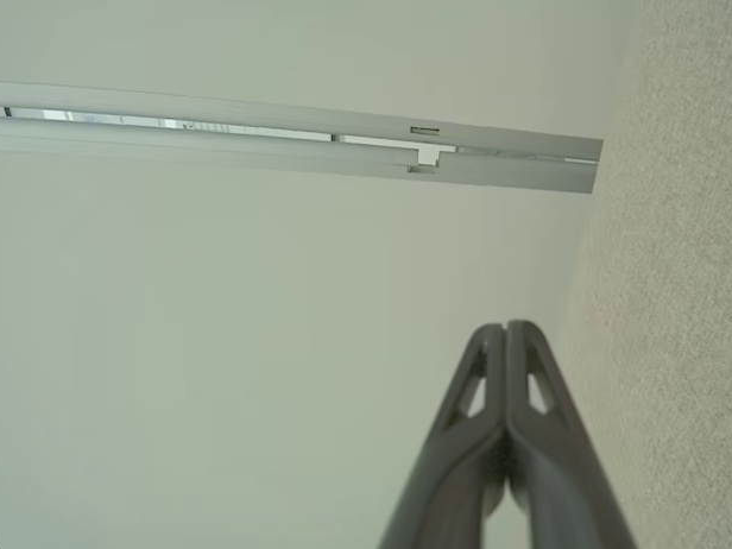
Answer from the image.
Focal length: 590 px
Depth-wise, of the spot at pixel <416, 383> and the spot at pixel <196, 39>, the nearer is the spot at pixel <196, 39>.
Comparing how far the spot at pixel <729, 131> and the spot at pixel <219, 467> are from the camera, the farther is the spot at pixel <219, 467>.
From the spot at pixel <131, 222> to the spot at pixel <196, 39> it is 24.3 cm.
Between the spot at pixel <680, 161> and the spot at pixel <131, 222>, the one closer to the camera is the spot at pixel <680, 161>.
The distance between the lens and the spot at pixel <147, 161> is 75.0 cm.
